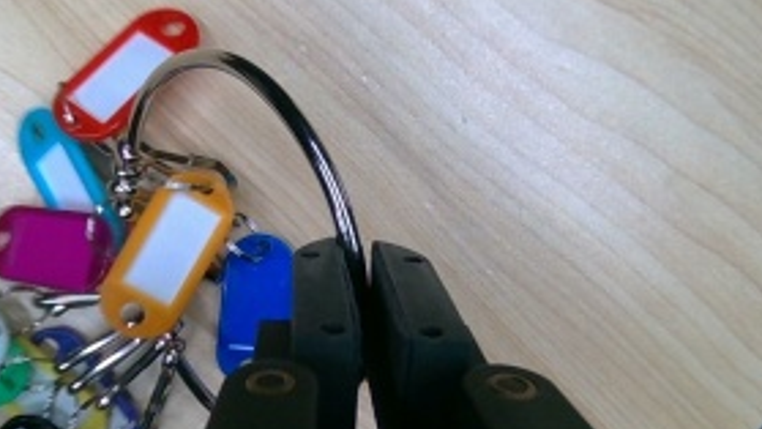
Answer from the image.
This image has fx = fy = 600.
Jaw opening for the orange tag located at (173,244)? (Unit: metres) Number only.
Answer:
0.021
